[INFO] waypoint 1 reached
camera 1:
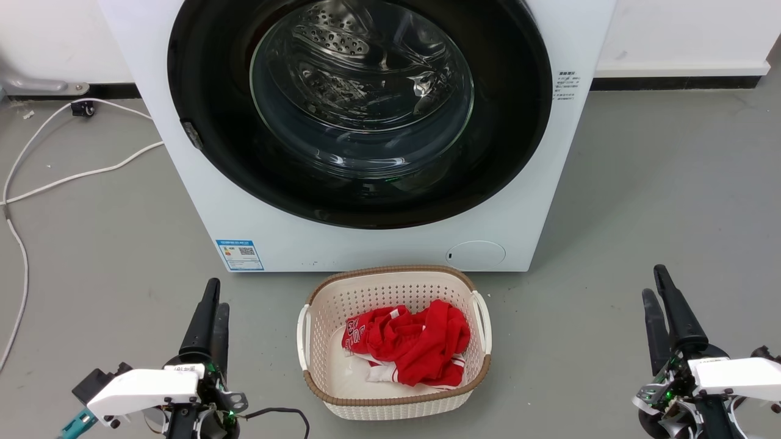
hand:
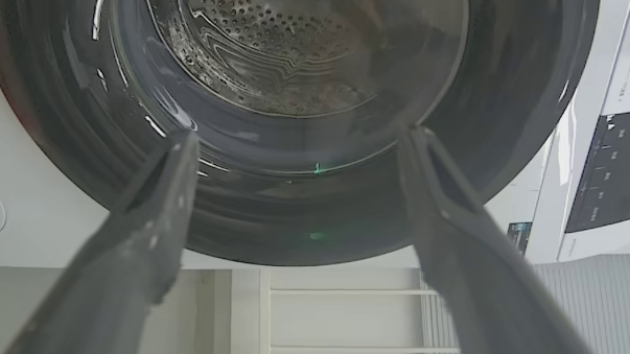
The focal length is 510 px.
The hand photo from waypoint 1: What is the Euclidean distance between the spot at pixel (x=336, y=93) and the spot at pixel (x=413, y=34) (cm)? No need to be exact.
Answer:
10 centimeters
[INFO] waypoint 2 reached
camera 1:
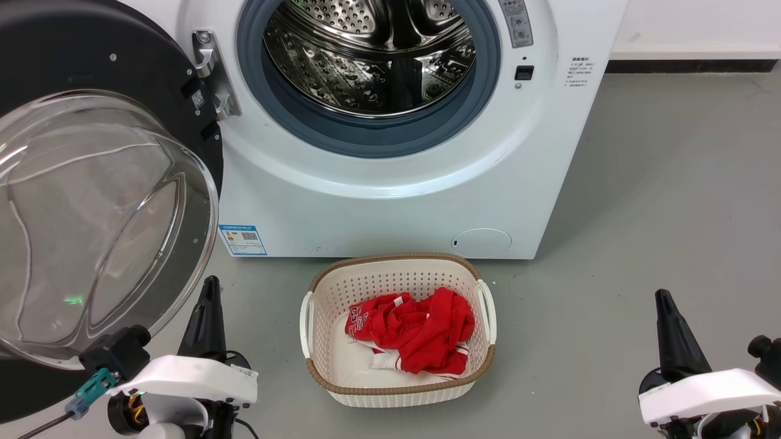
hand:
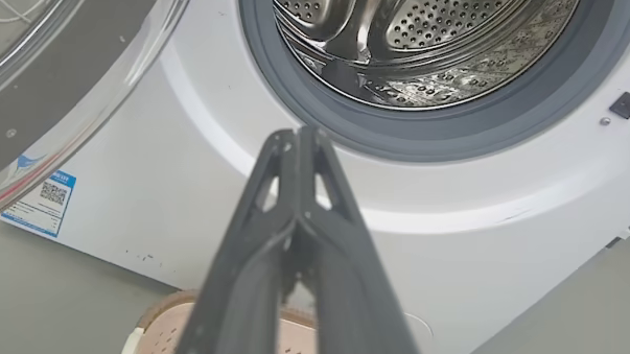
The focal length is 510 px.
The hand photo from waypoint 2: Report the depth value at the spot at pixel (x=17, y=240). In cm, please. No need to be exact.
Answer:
63 centimeters
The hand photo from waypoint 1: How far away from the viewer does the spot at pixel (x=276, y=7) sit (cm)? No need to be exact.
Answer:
47 centimeters
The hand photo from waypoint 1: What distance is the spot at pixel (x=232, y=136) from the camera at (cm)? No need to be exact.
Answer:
54 centimeters
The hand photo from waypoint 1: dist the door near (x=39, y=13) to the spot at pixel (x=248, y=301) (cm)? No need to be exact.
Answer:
182 centimeters
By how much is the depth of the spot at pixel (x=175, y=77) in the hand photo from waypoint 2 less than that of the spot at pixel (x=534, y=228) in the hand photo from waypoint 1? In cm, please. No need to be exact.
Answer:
11 centimeters
